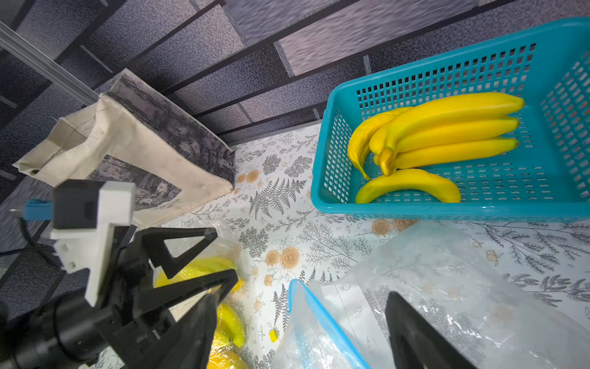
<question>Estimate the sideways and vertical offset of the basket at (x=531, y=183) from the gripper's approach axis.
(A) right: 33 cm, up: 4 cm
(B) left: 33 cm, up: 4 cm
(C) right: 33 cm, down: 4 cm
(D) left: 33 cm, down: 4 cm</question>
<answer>C</answer>
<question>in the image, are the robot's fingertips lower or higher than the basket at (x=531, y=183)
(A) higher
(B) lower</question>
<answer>B</answer>
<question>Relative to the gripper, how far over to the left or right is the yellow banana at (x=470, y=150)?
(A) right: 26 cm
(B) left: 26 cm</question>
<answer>A</answer>
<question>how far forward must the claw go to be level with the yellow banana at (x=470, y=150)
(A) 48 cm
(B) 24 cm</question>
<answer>B</answer>
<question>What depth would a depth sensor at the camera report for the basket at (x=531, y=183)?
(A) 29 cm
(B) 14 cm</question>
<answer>A</answer>
